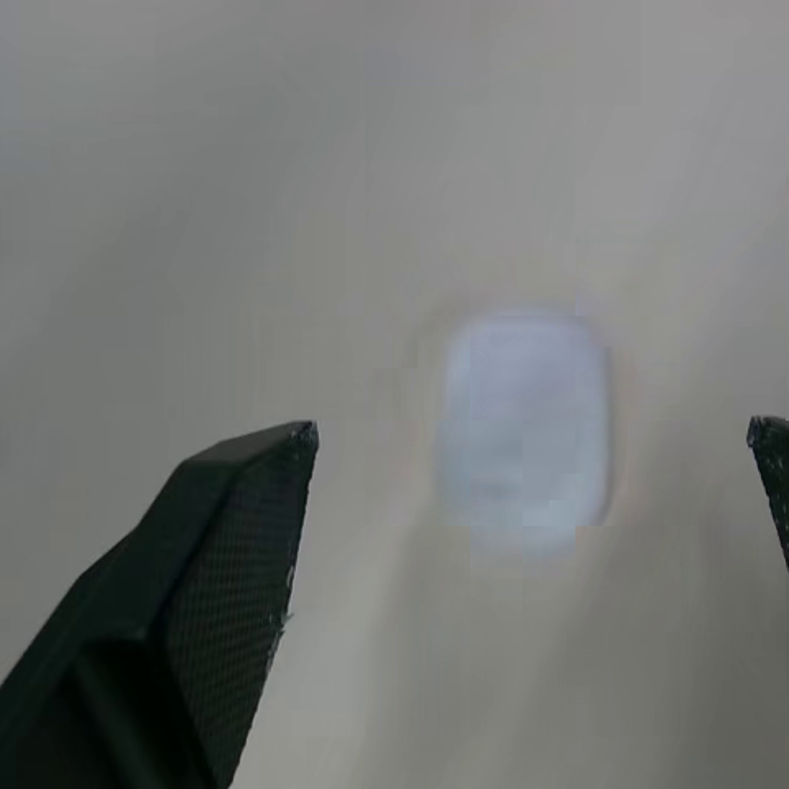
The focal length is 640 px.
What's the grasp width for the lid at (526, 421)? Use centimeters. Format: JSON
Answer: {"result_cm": 3.4}
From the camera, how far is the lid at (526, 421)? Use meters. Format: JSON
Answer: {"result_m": 0.130}
